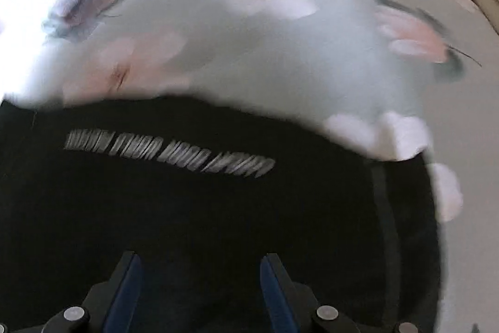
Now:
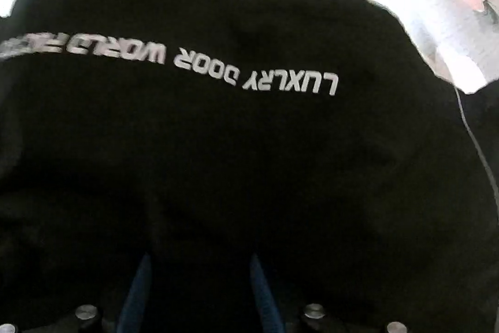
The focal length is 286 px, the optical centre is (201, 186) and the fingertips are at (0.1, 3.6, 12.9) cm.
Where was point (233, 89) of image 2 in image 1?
[191, 173]
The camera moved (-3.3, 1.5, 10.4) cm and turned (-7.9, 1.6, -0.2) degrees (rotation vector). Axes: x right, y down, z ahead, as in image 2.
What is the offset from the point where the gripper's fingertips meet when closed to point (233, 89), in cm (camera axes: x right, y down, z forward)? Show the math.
Match in image 1: (191, 173)
Lens distortion: too large to triangulate
Estimated depth ~ 12.4 cm
Right of the camera ~ 1.5 cm
Down from the camera ~ -4.4 cm
From the fingertips = (right, down, depth) - fingertips = (1.5, -4.4, 12.4) - (0.1, 3.6, 12.9) = (1.4, -8.0, -0.5) cm
If I closed now, would that point be between the fingertips? no
